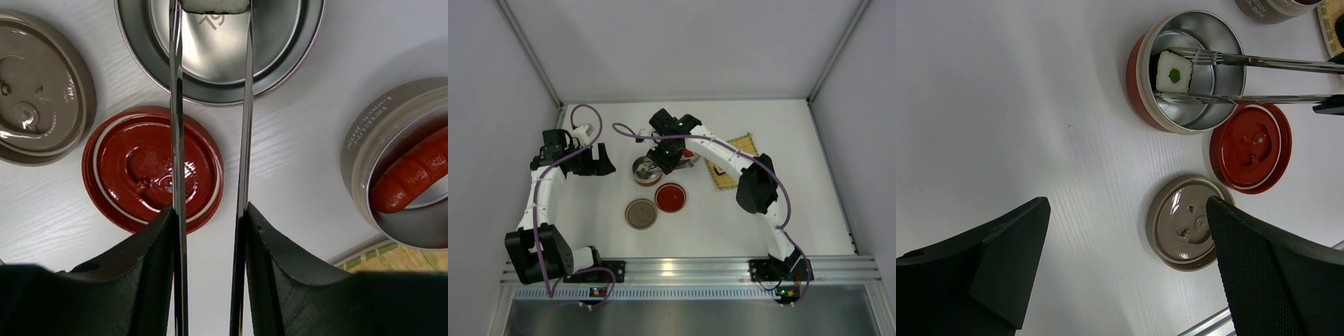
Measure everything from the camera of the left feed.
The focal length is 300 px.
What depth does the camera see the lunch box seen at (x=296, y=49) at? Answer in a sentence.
From where the picture was taken, the lunch box seen at (x=296, y=49) is about 17.1 centimetres away.
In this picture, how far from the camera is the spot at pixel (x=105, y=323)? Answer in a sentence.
The range from the camera to the spot at pixel (x=105, y=323) is 5.4 centimetres.
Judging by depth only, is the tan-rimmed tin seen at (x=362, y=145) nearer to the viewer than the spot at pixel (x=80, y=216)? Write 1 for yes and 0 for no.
1
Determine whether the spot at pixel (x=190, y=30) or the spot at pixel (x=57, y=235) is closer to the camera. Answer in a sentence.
Between the spot at pixel (x=190, y=30) and the spot at pixel (x=57, y=235), the one that comes first in depth is the spot at pixel (x=190, y=30).
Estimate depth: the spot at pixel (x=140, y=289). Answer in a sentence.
From the lens, the spot at pixel (x=140, y=289) is about 6.6 centimetres away.
